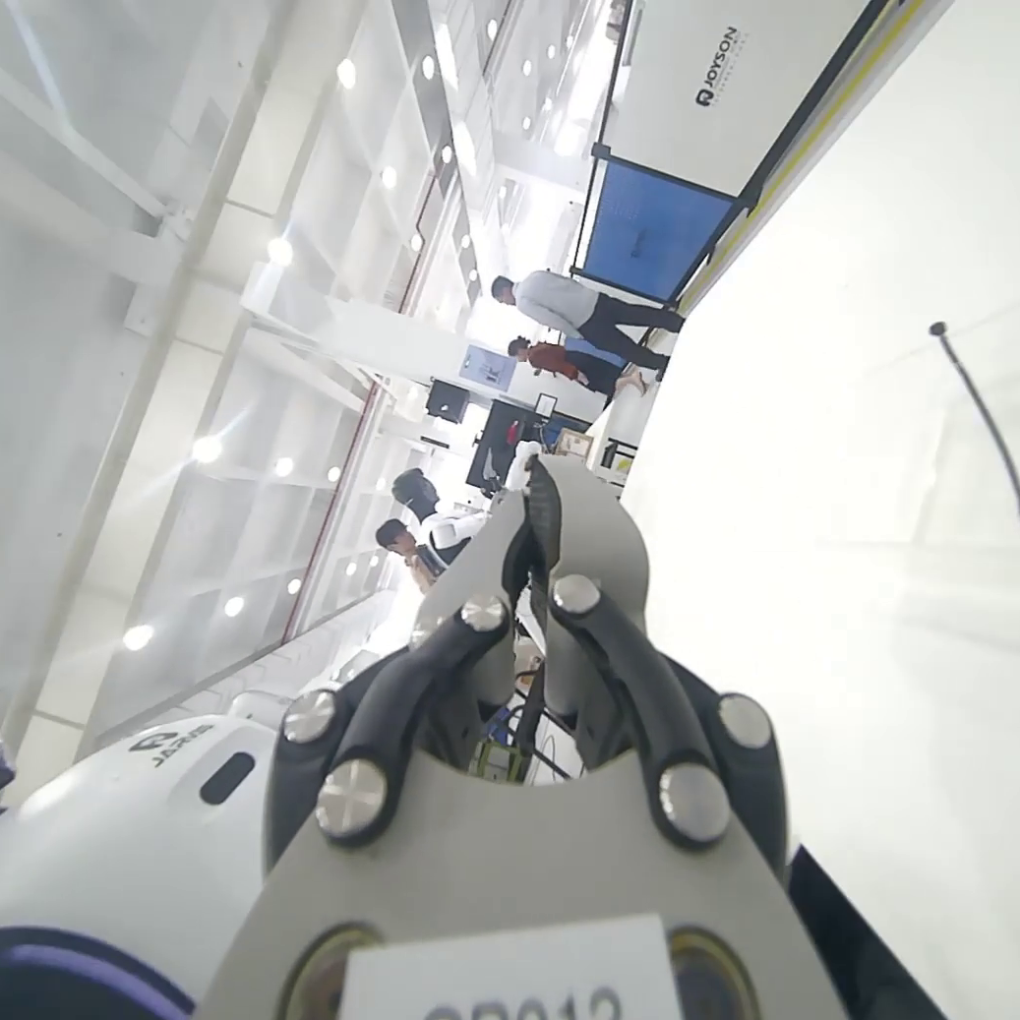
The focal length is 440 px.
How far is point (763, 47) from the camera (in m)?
1.800
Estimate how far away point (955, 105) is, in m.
0.292
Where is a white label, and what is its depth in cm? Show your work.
Pixel: (577, 979)
Opposite edges: (345, 976), (672, 976)
Size in the image = 672 - 345 = 327 px
Real size ≈ 3.3 cm
Distance = focal length · real size / size in the image = 440 · 3.3 / 327 = 4.4 cm
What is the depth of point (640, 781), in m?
0.061
